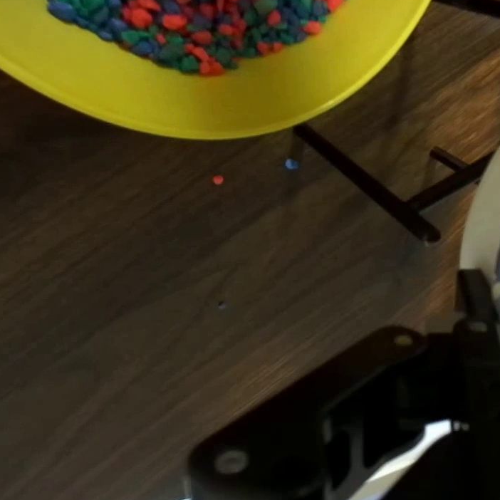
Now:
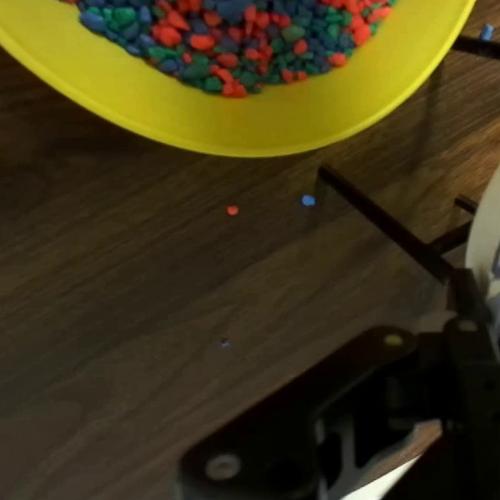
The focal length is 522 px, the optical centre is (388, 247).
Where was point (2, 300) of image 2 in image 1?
[3, 284]
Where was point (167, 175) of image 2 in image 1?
[150, 151]
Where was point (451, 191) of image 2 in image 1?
[431, 142]
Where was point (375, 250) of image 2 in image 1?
[358, 207]
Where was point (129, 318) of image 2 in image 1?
[127, 290]
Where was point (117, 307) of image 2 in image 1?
[115, 281]
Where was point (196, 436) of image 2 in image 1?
[203, 391]
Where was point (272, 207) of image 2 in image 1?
[256, 173]
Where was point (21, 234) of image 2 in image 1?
[12, 221]
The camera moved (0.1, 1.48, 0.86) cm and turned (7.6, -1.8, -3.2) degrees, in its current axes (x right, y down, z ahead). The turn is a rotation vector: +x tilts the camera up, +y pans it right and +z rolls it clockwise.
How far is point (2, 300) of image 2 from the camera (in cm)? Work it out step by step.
In image 1: (3, 284)
Lens distortion: small
Corrected for the turn = (3, 284) rotated by (-7.6, 1.8, 3.2) degrees = (19, 332)
Parallax in y = 332 - 300 = 32 px
Pixels from centre = 332 - 247 = 85 px
Depth = (focal length × move down - pixels from centre × move ahead) / parallax = (522 × 1.48 - 85 × 0.86) / 32 = (772.56 - 73.1) / 32 = 699.46 / 32 = 21.9 cm
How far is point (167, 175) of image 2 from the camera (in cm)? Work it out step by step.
In image 1: (150, 151)
Lens distortion: small
Corrected for the turn = (150, 151) rotated by (-7.6, 1.8, 3.2) degrees = (177, 210)
Parallax in y = 210 - 175 = 35 px
Pixels from centre = 210 - 247 = -37 px
Depth = (focal length × move down - pixels from centre × move ahead) / parallax = (522 × 1.48 - (-37) × 0.86) / 35 = (772.56 - (-31.82)) / 35 = 804.38 / 35 = 23.0 cm
